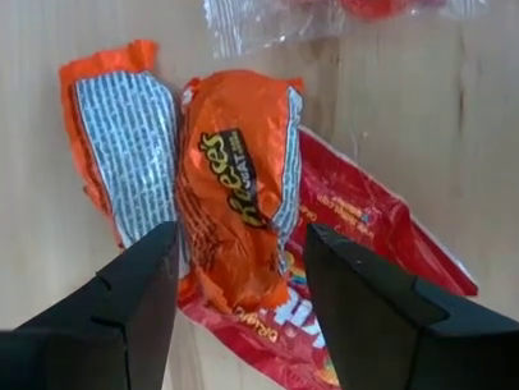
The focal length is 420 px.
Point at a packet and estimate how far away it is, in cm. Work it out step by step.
Position in the image: (238, 166)
Edges: (229, 311), (245, 70)
Apparent size = √((245 − 229)² + (311 − 70)²) = 242 px
Actual size ≈ 6.8 cm
Distance from the camera = focal length × actual size ÷ apparent size = 420 × 6.8 ÷ 242 = 11.8 cm
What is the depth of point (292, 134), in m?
0.115
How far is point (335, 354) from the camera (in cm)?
8.7
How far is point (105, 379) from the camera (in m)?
0.053
